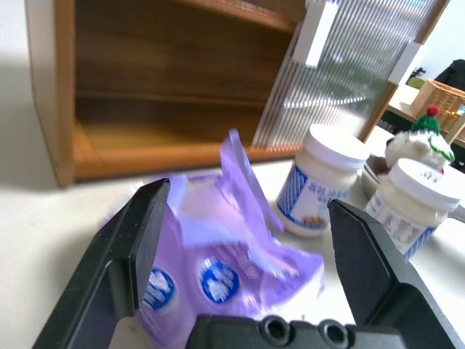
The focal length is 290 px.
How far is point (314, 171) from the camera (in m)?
0.246
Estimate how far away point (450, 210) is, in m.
0.216
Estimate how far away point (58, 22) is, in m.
0.173
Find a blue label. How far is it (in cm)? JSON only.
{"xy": [220, 280], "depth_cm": 15.2}
